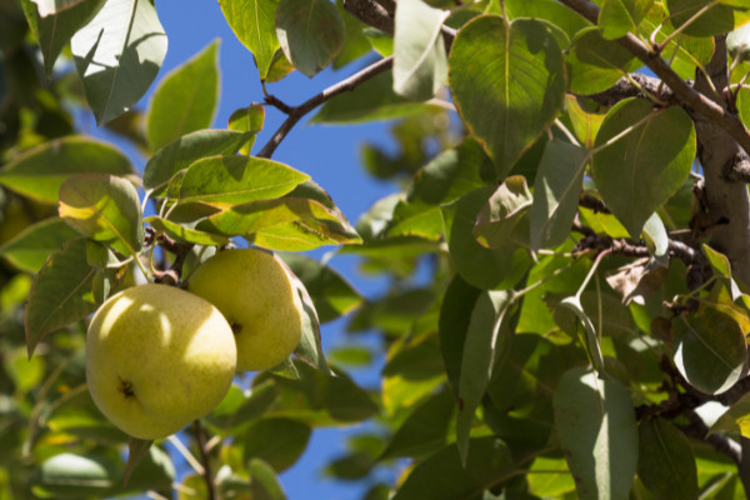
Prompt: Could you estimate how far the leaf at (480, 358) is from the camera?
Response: roughly 0.684 meters

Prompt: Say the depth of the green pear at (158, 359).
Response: roughly 0.579 meters

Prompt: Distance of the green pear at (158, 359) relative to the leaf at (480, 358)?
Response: roughly 0.176 meters

